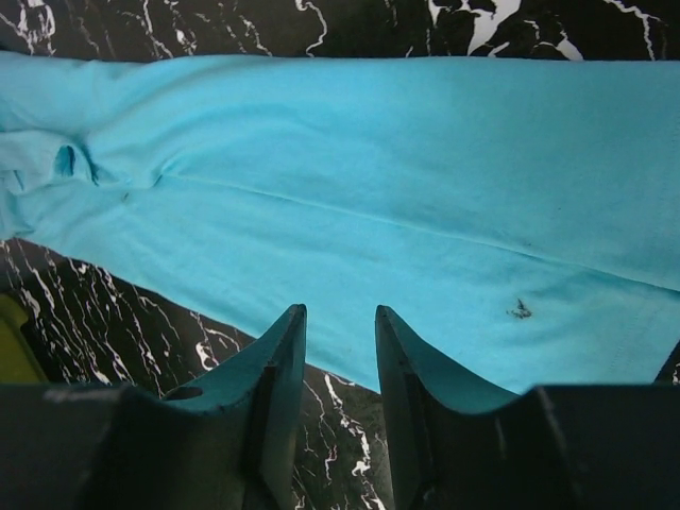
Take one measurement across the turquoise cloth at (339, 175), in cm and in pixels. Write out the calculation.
True span ≈ 20.5 cm
Edge pixels: (338, 373), (341, 59)
Apparent span = √((341 - 338)² + (373 - 59)²) = 314 px
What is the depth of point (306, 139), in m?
0.251
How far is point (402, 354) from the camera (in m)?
0.096
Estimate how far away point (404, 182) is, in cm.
23.1
